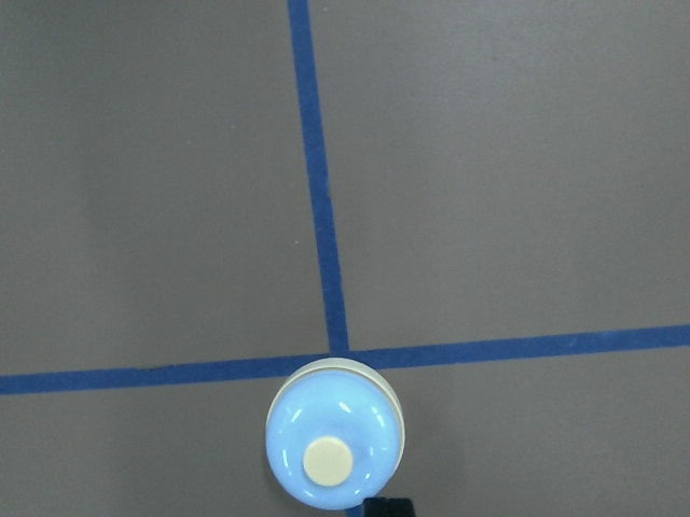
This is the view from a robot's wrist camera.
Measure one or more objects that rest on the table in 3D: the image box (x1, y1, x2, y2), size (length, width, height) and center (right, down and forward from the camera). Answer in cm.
light blue round button: [266, 369, 402, 509]; [5.5, 5.1, 4.2]; [-0.4, 7.5, 21.9] cm

